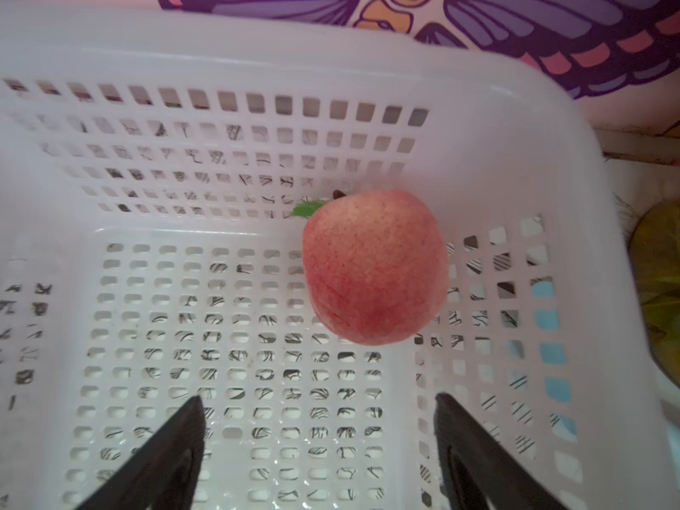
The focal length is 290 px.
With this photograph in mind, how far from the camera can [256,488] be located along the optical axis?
15.6 centimetres

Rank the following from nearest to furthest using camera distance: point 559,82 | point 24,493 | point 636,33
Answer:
1. point 24,493
2. point 636,33
3. point 559,82

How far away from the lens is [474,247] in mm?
155

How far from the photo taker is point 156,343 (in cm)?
16.1

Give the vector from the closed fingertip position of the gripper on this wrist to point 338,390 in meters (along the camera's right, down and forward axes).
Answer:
(0.005, 0.026, 0.077)

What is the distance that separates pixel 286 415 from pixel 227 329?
5.9 centimetres

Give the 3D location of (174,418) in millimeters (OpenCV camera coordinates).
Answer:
(-48, 44, 79)

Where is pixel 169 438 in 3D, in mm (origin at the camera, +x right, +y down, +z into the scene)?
(-45, 45, 73)

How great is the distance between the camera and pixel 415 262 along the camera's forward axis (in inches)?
4.57

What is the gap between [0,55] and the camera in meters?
0.086

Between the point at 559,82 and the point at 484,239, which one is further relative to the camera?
the point at 559,82

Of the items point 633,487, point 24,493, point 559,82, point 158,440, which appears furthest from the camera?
point 559,82

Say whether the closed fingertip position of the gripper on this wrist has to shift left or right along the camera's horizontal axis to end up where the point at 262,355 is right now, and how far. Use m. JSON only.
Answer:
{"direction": "left", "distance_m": 0.041}

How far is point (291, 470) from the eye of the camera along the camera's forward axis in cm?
16.1

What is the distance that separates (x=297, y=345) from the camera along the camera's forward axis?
174 mm

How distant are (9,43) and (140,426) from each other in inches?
6.57

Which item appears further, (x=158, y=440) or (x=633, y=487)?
(x=633, y=487)

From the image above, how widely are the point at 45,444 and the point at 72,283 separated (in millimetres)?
82

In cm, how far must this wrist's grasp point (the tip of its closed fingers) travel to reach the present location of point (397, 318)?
4.5

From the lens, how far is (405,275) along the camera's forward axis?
115 mm

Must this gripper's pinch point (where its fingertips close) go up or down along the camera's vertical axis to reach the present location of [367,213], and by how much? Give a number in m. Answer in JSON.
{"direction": "up", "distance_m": 0.065}

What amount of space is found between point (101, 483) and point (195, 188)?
0.506 feet

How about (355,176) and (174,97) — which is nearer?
(174,97)

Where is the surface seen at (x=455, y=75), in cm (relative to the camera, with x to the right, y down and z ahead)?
(4.1, -6.1, 10.6)

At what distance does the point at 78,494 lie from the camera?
142mm

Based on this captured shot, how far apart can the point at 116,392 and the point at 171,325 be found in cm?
4.4

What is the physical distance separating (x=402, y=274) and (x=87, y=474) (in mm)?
190
